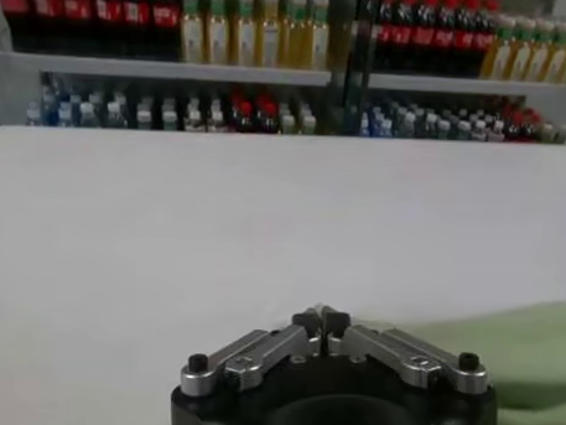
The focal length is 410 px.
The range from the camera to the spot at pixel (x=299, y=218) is 395 mm.
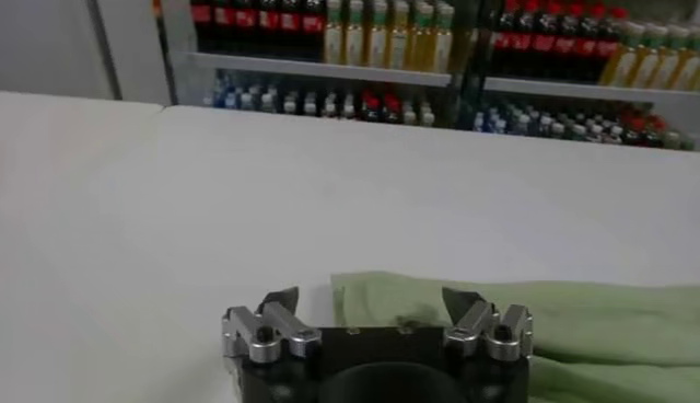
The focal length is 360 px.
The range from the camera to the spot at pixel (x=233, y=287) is 287 mm.
